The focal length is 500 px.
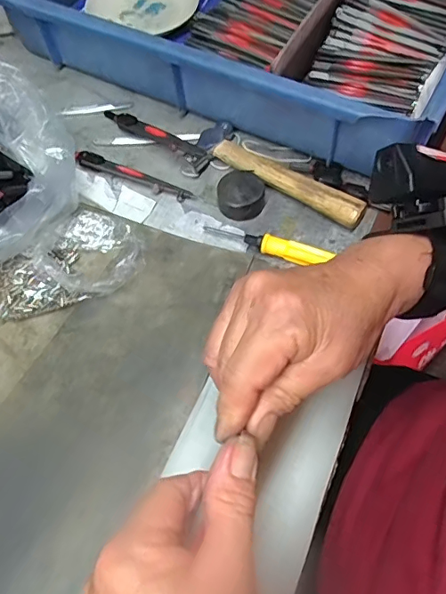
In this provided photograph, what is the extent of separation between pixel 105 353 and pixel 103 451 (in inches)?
2.60

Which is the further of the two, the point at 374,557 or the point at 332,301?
the point at 374,557

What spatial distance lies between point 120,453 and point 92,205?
0.203m

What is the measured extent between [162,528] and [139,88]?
408 millimetres

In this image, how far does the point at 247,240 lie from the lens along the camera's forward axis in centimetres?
39.4

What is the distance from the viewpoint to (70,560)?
302 mm

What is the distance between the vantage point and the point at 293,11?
1.651ft

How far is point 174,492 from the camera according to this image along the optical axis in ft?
0.746

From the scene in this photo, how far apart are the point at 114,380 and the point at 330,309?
0.179m

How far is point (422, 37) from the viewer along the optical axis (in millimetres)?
457

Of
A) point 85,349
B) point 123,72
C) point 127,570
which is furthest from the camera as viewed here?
point 123,72

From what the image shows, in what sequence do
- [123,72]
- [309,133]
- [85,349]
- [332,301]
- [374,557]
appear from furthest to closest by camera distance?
[123,72] → [309,133] → [85,349] → [374,557] → [332,301]

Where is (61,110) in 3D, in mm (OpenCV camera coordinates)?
(-155, -180, 472)

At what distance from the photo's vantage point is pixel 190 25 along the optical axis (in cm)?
49.7

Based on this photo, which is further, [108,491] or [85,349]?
[85,349]

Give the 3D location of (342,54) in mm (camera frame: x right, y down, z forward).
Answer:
(117, -237, 471)

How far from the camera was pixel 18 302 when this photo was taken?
14.55 inches

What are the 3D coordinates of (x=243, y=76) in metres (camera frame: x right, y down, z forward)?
(0.016, -0.173, 0.379)

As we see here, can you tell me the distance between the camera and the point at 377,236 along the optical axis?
28.3 cm

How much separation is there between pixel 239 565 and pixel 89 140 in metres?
0.379

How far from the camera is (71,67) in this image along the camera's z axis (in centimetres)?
50.0

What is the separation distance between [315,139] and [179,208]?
12.7 centimetres

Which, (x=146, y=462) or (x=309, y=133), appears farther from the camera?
(x=309, y=133)
